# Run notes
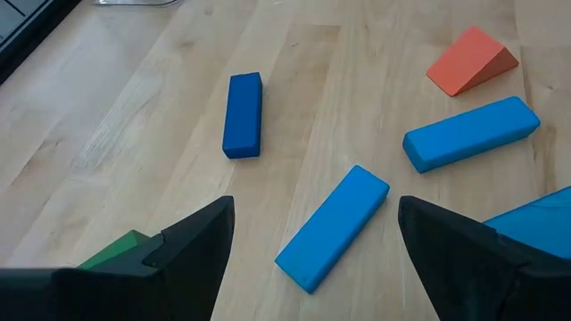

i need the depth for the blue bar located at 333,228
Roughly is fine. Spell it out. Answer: Sixteen centimetres.
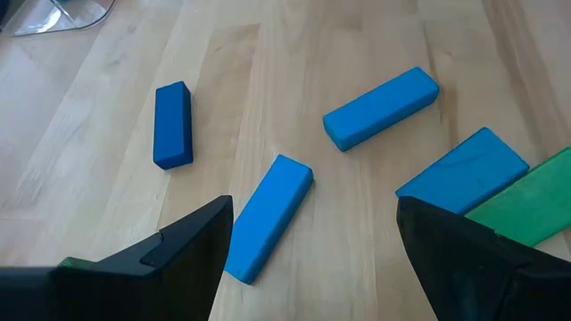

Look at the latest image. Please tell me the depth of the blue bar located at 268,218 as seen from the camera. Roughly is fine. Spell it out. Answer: Seventeen centimetres.
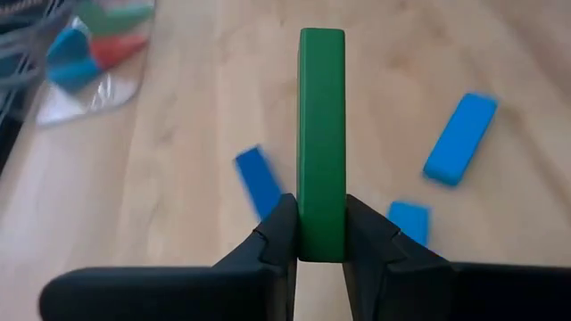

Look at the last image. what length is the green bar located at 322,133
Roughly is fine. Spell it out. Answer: Eight centimetres.
